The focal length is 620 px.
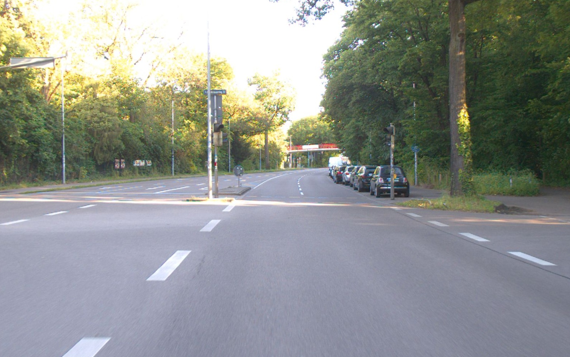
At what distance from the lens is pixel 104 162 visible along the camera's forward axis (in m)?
54.9

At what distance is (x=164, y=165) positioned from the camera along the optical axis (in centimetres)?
7259

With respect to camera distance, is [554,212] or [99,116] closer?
[554,212]

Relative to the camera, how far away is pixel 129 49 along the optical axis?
66928 mm

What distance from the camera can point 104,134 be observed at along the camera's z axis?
170 feet

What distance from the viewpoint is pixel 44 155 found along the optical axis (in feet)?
132

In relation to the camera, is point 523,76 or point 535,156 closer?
point 523,76

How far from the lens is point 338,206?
22.3 metres

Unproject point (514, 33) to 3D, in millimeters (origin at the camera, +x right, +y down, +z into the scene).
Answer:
(15456, -9282, 41433)

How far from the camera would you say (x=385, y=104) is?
2111 inches

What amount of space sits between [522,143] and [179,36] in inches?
1475

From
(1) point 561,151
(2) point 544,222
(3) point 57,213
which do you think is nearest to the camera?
(2) point 544,222

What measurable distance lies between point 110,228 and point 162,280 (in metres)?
6.76

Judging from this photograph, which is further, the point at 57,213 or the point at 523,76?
the point at 523,76

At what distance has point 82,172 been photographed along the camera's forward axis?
1925 inches

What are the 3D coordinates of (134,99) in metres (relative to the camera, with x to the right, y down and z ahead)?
(-13.91, -6.94, 56.98)

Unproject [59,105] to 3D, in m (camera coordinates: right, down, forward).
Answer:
(-16.27, -5.00, 44.69)

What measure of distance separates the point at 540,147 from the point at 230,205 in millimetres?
29775

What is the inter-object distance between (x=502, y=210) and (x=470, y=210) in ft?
3.28

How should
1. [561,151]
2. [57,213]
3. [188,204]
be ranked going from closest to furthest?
[57,213], [188,204], [561,151]

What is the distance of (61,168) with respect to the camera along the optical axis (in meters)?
45.0

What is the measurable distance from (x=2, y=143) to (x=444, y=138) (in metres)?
26.6

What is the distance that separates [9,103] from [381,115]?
1195 inches
